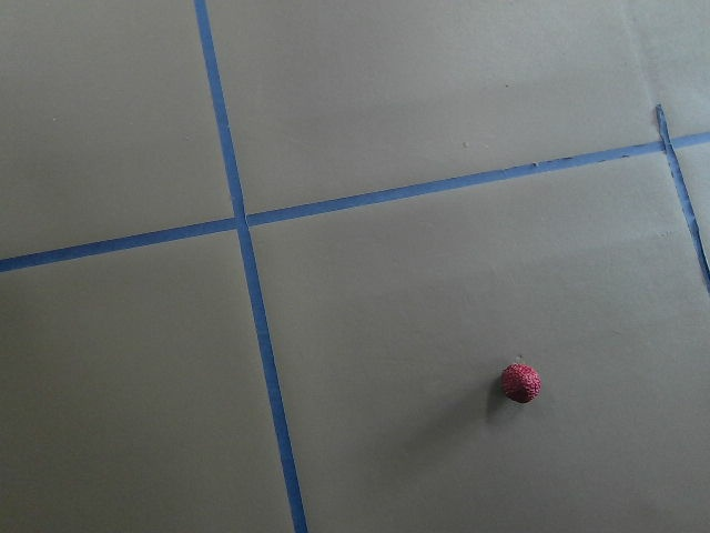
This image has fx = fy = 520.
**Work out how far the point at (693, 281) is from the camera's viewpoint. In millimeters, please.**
463 millimeters

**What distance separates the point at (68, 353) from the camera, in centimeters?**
39.6 centimeters

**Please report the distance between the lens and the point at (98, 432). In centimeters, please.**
39.0 centimeters

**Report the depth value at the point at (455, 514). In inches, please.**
16.1 inches

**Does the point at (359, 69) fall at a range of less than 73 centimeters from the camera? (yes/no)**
Yes

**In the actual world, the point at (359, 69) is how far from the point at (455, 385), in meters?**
0.287 meters

